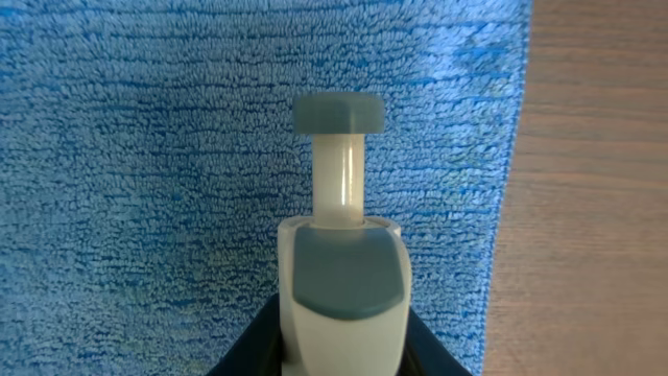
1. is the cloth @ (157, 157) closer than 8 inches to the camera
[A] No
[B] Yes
[B]
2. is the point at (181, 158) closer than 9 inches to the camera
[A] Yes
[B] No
[A]
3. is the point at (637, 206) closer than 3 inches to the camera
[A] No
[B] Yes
[A]
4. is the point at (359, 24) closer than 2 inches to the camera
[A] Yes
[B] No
[B]
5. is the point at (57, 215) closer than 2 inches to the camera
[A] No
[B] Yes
[A]
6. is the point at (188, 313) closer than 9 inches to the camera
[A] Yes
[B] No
[A]
